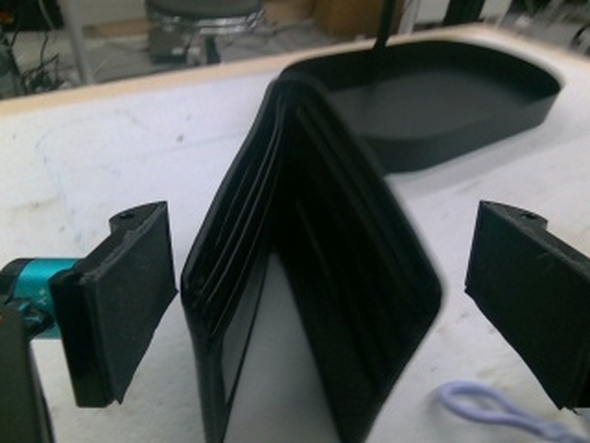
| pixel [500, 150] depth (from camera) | 33.2 cm |
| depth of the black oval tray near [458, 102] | 40.0 cm |
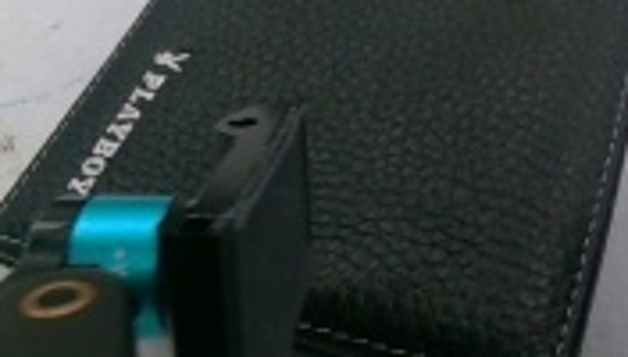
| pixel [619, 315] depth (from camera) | 11.7 cm |
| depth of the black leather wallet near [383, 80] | 13.6 cm |
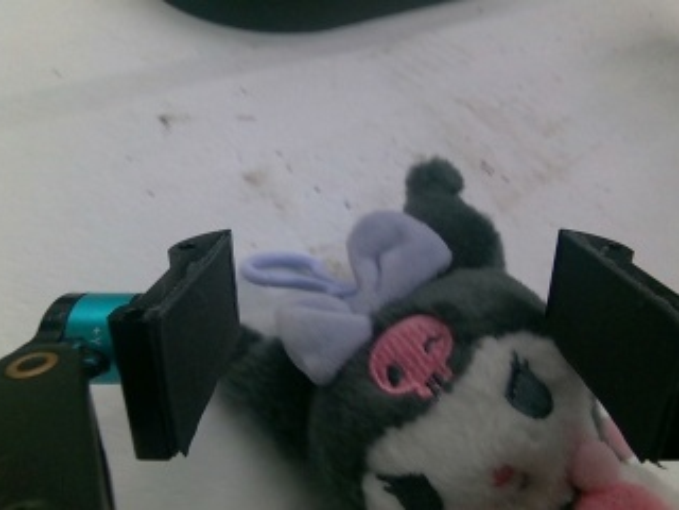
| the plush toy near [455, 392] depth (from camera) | 9.7 cm |
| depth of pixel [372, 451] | 9.1 cm |
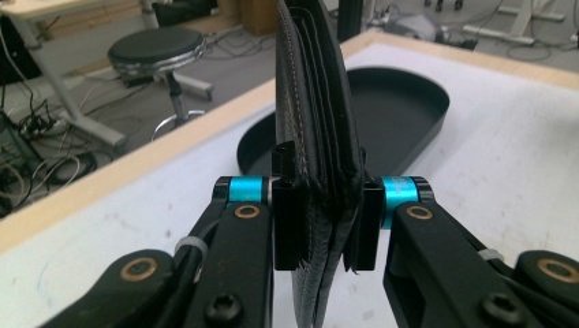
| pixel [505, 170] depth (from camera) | 30.6 cm |
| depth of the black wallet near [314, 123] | 7.5 cm |
